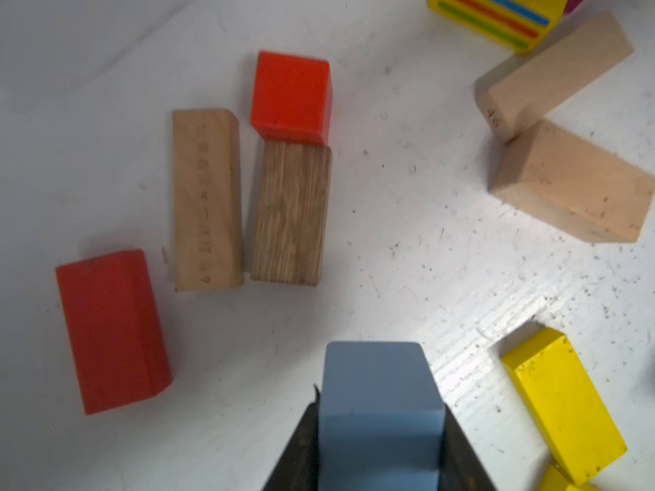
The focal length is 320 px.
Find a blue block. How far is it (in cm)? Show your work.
Position in the image: (382, 406)
Endpoints: (318, 431), (442, 432)
Size in pixels = √((442 − 318)² + (432 − 431)²) = 124 px
Actual size ≈ 2.9 cm
Distance = focal length × actual size ÷ size in pixels = 320 × 2.9 ÷ 124 = 7.5 cm
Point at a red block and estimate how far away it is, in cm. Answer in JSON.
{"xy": [105, 287], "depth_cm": 13.6}
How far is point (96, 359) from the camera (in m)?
0.135
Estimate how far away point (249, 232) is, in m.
0.155
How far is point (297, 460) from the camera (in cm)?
7.0
